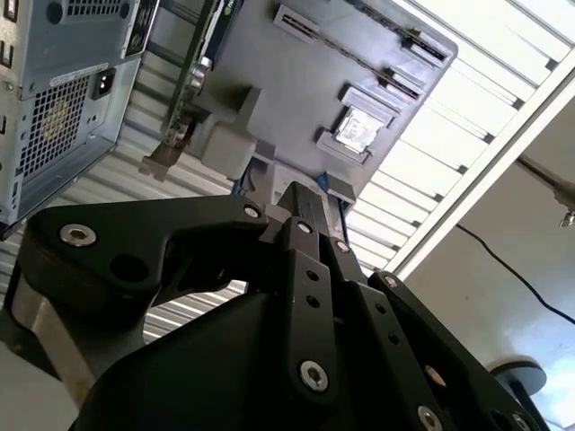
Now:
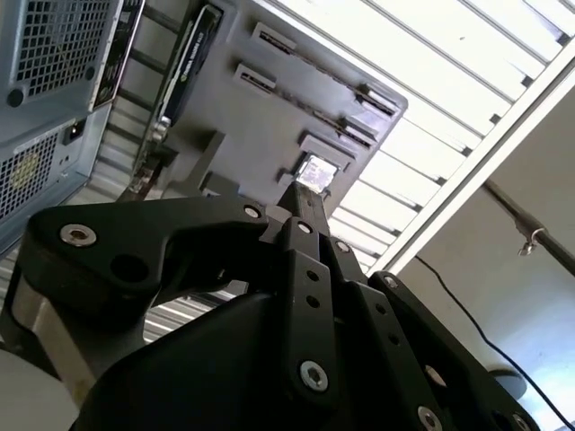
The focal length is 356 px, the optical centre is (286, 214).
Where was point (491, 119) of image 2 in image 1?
[547, 66]
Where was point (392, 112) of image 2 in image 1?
[443, 56]
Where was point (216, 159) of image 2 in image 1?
[253, 119]
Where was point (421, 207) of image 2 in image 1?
[466, 169]
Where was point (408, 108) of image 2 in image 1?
[457, 55]
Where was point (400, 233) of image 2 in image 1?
[442, 198]
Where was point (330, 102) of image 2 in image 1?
[374, 50]
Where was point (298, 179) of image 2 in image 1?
[338, 137]
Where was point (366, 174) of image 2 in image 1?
[408, 134]
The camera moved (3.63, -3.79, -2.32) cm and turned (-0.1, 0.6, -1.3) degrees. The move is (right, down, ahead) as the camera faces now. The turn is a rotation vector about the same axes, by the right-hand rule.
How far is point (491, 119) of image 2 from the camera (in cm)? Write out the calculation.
In image 1: (547, 66)
Lens distortion: small
Corrected for the turn = (547, 66) rotated by (0.1, -0.6, 1.3) degrees = (545, 72)
Shift in x = 545 - 491 = 54 px
Pixels from centre = 545 - 286 = 259 px
Depth = (focal length * move right - pixels from centre * move ahead) / shift = (356 * 3.63 - 259 * (-2.32)) / 54 = (1292.28 - (-600.88)) / 54 = 1893.16 / 54 = 35.1 cm
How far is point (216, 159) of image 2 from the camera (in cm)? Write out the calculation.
In image 1: (253, 119)
Lens distortion: small
Corrected for the turn = (253, 119) rotated by (0.1, -0.6, 1.3) degrees = (251, 117)
Shift in y = 117 - 159 = -42 px
Pixels from centre = 117 - 214 = -97 px
Depth = (focal length * move down - pixels from centre * move ahead) / shift = (356 * (-3.79) - (-97) * (-2.32)) / (-42) = (-1349.24 - 225.04) / (-42) = -1574.28 / (-42) = 37.5 cm
